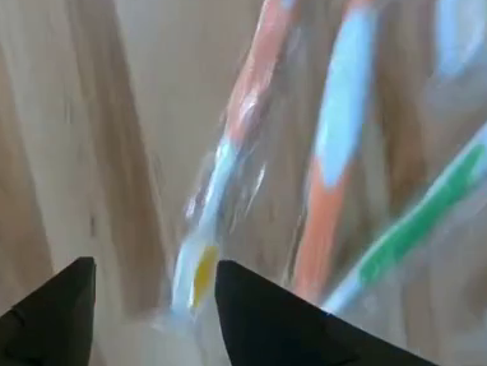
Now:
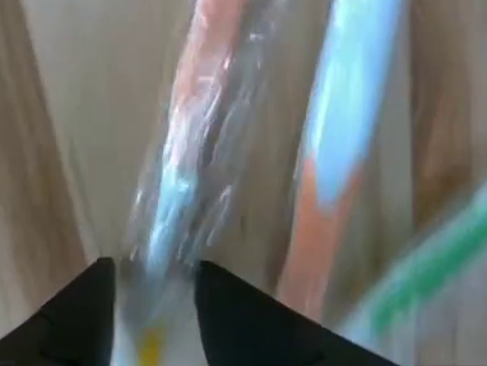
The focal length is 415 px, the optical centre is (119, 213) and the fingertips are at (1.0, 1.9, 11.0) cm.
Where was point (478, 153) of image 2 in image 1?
[428, 163]
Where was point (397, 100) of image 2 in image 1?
[374, 128]
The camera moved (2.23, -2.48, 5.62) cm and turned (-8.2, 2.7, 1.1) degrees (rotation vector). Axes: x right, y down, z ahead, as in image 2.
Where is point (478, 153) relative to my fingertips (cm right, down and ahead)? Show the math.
In image 1: (428, 163)
Lens distortion: small
Without the rotation = (428, 163) rotated by (8.2, -2.7, -1.1) degrees = (405, 98)
Disparity in x = 405 - 478 = -73 px
Pixels from centre = 405 - 119 = 286 px
Depth = (focal length × move right - pixels from centre × move ahead) / disparity = (415 × 2.23 - 286 × 5.62) / (-73) = (925.45 - 1607.32) / (-73) = -681.87 / (-73) = 9.3 cm
Right of the camera = (x - centre x) × depth / focal length = (478 - 119) × 9.3 / 415 = 8.0 cm
Down from the camera = (y - centre y) × depth / focal length = (153 - 213) × 9.3 / 415 = -1.3 cm
Offset = (right, down, depth) - fingertips = (8.0, -1.3, 9.3) - (1.0, 1.9, 11.0) = (7.0, -3.2, -1.7) cm
Is that point where the fingertips would close? no
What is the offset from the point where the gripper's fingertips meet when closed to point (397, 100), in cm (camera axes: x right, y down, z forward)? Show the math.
In image 1: (374, 128)
Lens distortion: small
Without the rotation = (374, 128) rotated by (8.2, -2.7, -1.1) degrees = (355, 62)
Disparity in x = 355 - 397 = -42 px
Pixels from centre = 355 - 119 = 236 px
Depth = (focal length × move right - pixels from centre × move ahead) / disparity = (415 × 2.23 - 236 × 5.62) / (-42) = (925.45 - 1326.32) / (-42) = -400.87 / (-42) = 9.5 cm
Right of the camera = (x - centre x) × depth / focal length = (397 - 119) × 9.5 / 415 = 6.4 cm
Down from the camera = (y - centre y) × depth / focal length = (100 - 213) × 9.5 / 415 = -2.6 cm
Offset = (right, down, depth) - fingertips = (6.4, -2.6, 9.5) - (1.0, 1.9, 11.0) = (5.4, -4.5, -1.5) cm
Is that point where the fingertips would close? no
